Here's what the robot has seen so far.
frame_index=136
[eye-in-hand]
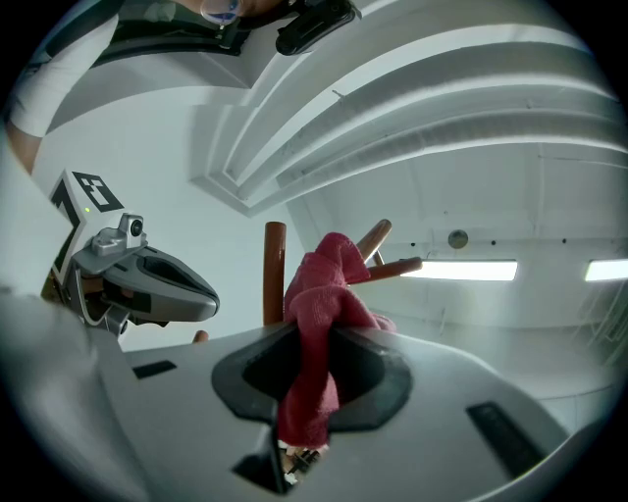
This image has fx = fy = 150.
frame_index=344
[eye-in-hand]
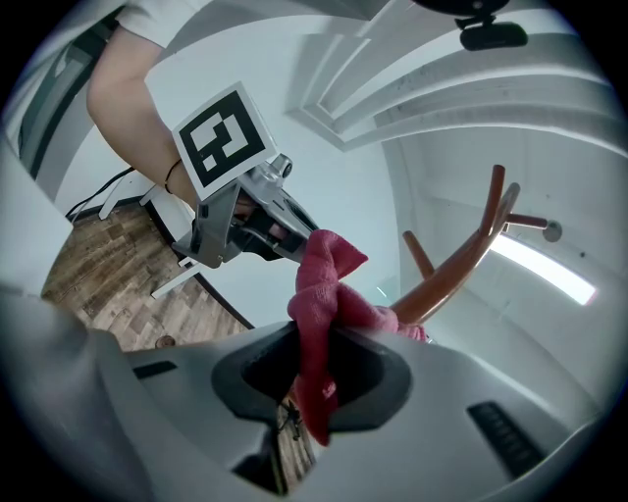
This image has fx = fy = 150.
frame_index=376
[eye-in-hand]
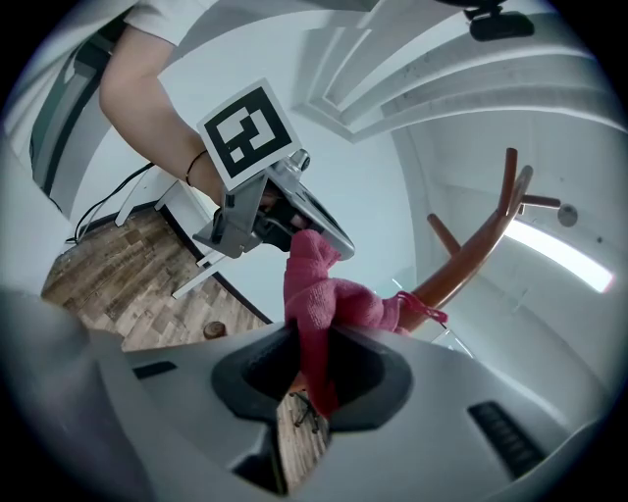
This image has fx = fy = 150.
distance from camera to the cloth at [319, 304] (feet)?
0.3 ft.
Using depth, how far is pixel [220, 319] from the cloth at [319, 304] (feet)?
5.2 ft.
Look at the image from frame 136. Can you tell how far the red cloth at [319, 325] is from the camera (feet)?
0.3 ft.
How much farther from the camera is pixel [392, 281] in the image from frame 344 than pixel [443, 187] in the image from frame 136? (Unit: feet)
3.6 ft.
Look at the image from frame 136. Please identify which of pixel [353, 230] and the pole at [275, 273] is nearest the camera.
The pole at [275, 273].
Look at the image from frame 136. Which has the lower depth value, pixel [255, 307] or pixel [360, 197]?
Pixel [255, 307].
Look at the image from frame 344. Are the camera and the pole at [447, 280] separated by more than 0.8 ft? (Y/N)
N.
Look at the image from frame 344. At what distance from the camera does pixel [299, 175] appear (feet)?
3.9 ft.
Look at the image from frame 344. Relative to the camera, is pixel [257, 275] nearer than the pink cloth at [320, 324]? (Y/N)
N.
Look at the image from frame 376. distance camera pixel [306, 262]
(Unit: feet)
0.4 ft.
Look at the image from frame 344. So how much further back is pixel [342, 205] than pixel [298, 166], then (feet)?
0.9 ft.
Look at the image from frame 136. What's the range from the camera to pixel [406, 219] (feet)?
4.9 ft.
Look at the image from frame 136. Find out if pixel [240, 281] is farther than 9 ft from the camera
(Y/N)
N.
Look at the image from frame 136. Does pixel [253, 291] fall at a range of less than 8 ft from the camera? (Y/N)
Y.
